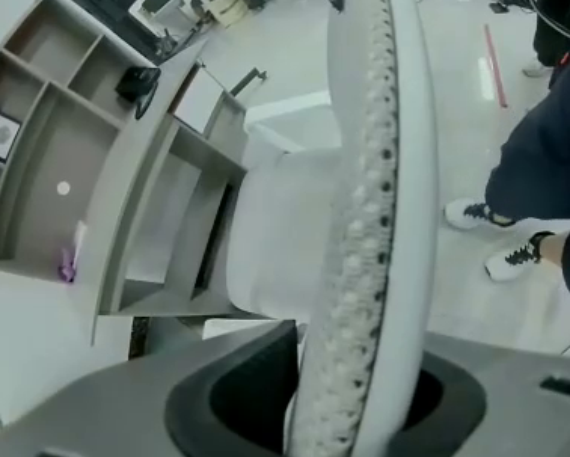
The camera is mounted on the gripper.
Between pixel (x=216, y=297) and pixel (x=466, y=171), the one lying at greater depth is pixel (x=216, y=297).
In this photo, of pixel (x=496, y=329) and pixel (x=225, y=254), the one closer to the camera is pixel (x=496, y=329).
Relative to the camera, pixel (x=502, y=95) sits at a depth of 65.8cm.
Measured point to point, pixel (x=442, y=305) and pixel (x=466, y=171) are 54.6cm apart.
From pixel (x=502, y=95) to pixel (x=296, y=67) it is 129.3cm.
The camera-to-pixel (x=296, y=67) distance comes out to 138.6cm.
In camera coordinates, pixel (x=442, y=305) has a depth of 69.4cm.
